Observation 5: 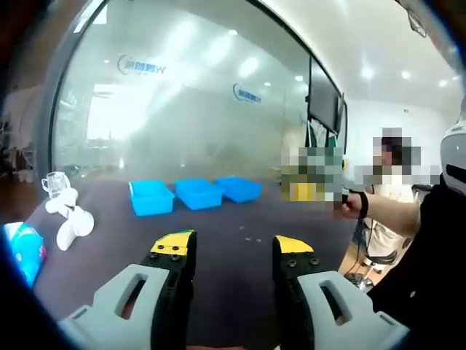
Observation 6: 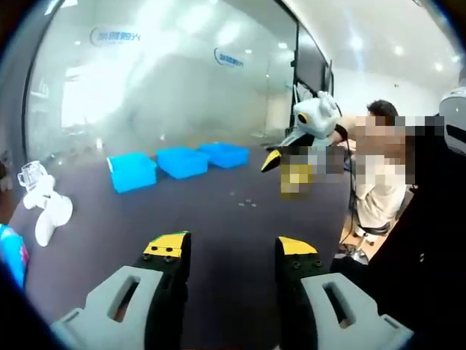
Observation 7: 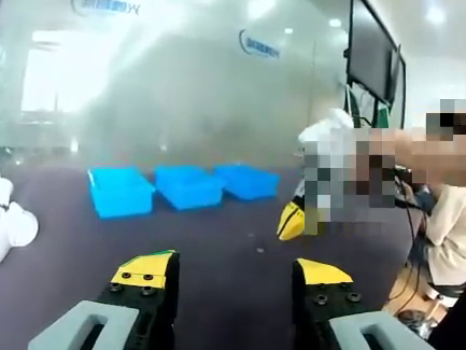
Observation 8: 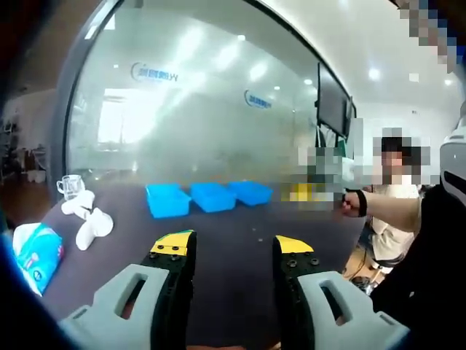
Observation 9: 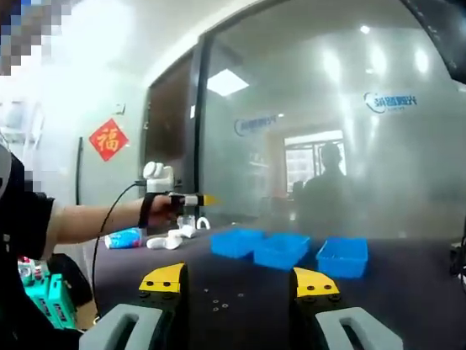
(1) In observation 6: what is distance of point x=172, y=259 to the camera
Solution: 74 mm
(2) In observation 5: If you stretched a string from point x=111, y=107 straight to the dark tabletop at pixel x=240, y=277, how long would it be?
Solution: 720 mm
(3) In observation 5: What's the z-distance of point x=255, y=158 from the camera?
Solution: 1031 mm
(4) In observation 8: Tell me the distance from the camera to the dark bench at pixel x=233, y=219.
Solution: 451 mm
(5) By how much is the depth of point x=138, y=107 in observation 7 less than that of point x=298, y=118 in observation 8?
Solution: 545 mm
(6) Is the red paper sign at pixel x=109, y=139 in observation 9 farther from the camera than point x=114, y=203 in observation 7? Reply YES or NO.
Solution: YES
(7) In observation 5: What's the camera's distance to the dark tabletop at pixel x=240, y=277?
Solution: 203 mm
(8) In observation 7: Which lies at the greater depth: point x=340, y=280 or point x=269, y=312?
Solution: point x=269, y=312
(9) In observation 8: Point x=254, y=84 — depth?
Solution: 872 mm
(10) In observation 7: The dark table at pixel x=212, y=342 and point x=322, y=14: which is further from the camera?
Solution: point x=322, y=14
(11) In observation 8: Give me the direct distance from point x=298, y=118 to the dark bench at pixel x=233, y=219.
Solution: 1086 mm
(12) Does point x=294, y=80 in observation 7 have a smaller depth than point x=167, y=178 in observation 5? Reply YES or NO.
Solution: NO
